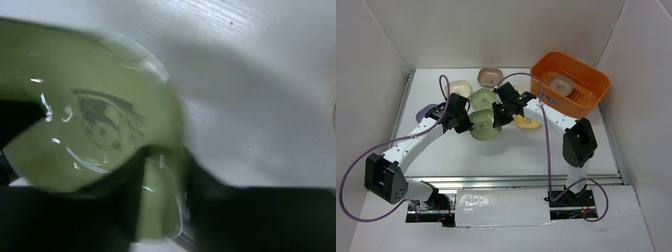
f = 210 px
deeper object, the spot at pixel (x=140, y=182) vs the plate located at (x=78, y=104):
plate located at (x=78, y=104)
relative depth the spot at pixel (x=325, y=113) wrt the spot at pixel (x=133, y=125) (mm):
62
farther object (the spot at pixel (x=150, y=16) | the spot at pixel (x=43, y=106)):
spot at pixel (x=150, y=16)
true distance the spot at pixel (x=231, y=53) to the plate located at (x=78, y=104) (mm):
161
